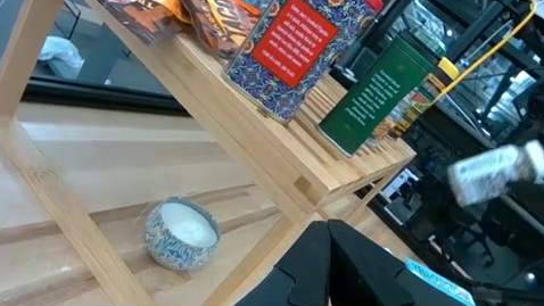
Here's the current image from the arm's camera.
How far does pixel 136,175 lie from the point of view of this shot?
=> 37.4 cm
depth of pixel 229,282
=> 20.6 cm
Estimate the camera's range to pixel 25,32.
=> 28.2 cm
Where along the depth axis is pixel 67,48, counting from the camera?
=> 208.4 cm
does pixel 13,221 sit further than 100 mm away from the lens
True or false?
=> True
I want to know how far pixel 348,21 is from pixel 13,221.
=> 25.3 cm
